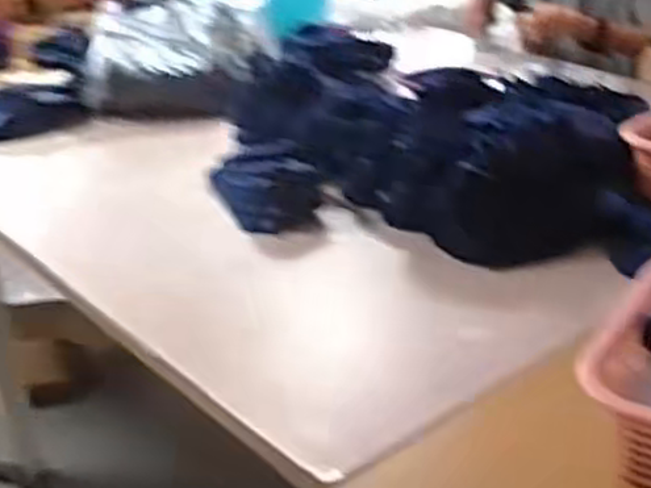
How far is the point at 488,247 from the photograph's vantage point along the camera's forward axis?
113.2 cm

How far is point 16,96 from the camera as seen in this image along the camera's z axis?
1700mm

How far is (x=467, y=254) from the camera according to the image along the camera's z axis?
3.759 feet

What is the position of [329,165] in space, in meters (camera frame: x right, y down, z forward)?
(0.009, -0.118, 1.357)

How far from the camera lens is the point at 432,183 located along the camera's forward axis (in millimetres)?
1162

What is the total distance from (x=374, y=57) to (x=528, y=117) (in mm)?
547

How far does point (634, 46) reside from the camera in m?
1.851

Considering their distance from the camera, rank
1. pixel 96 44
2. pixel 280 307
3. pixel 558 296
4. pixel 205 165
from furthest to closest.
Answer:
1. pixel 96 44
2. pixel 205 165
3. pixel 280 307
4. pixel 558 296

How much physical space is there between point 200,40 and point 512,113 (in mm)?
752

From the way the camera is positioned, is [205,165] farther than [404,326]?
Yes

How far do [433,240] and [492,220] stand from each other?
0.291 feet

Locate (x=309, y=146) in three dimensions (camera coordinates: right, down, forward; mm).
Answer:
(-19, -145, 1362)

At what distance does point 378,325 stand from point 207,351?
218 millimetres

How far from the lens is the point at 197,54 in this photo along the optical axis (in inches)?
67.12

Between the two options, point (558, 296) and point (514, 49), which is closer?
point (558, 296)

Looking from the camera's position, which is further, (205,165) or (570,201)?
(205,165)

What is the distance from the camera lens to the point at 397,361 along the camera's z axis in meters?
1.118

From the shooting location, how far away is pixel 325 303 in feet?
3.874

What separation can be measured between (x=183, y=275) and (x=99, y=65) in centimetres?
59.3

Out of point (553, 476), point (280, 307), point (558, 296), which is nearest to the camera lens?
point (553, 476)

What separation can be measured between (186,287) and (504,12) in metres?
1.142

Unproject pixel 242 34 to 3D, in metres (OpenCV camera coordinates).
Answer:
(-0.146, -0.388, 1.728)

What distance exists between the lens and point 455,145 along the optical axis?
3.765 ft
